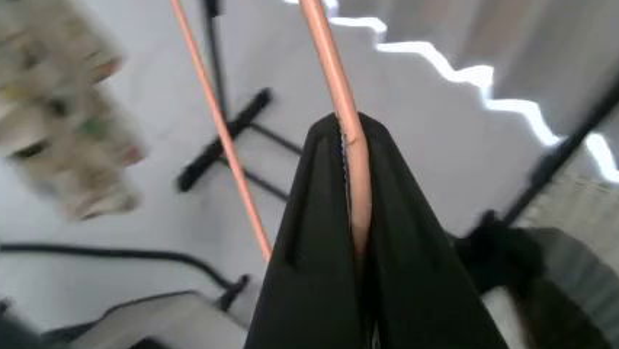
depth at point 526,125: 1.4m
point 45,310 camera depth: 1.1m
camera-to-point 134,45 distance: 1.5m
